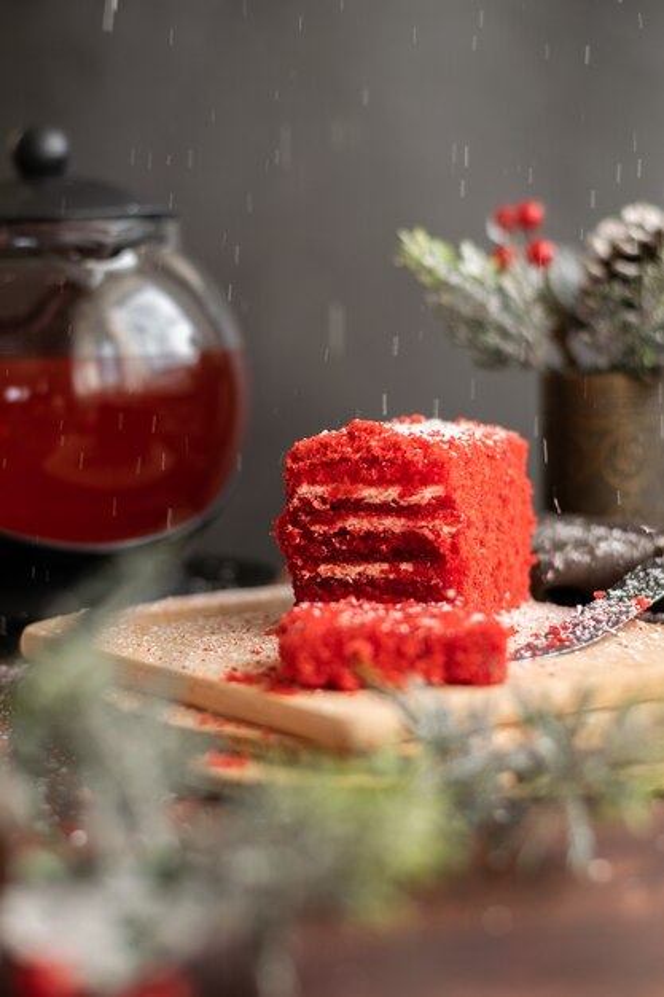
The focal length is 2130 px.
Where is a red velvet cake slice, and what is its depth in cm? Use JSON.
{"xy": [408, 515], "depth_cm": 72.3}
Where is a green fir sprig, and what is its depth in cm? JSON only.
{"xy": [486, 300], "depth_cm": 89.6}
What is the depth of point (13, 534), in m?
0.776
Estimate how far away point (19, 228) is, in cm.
78.6
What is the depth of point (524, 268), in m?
0.898
